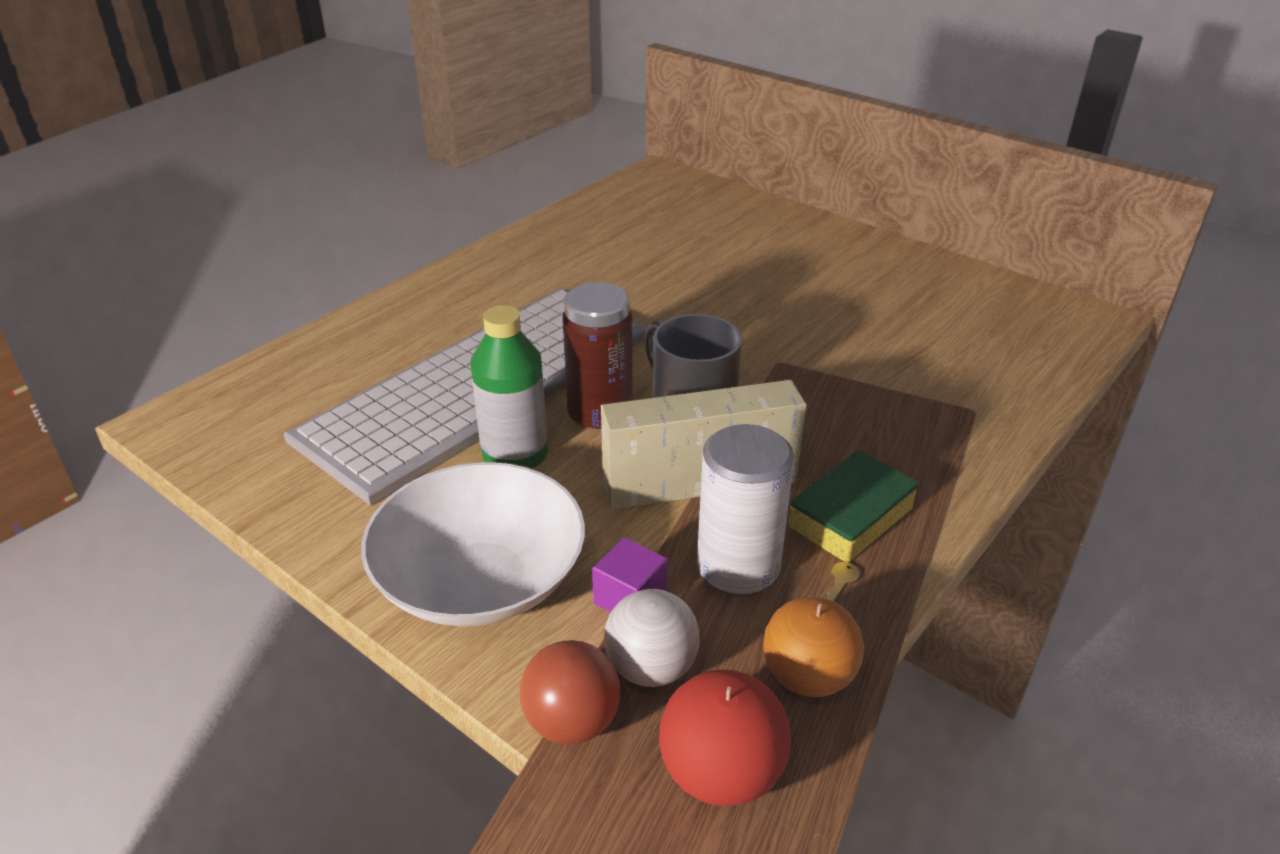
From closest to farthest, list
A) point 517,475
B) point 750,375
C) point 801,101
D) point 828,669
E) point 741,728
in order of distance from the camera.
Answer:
point 741,728
point 828,669
point 517,475
point 750,375
point 801,101

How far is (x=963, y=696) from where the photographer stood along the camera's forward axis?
5.149 feet

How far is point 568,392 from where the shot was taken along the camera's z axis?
92.7 centimetres

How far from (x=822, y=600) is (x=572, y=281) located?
0.589 meters

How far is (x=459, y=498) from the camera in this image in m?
0.822

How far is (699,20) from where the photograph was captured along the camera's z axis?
334.6 centimetres

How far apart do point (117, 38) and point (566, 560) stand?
11.589 ft

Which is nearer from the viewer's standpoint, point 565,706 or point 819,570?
point 565,706

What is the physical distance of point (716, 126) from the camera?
1.355m

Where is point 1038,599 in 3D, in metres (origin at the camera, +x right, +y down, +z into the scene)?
(0.557, 0.241, 1.391)

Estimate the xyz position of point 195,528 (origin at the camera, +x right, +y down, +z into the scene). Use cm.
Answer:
(-83.4, 19.0, 186.8)

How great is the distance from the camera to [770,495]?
2.320 ft

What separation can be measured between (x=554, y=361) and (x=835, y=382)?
28.2 cm

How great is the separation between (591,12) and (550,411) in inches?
116.67

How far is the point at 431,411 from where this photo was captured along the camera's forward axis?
0.931 meters

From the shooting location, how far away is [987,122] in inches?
119.93

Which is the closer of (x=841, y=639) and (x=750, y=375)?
(x=841, y=639)
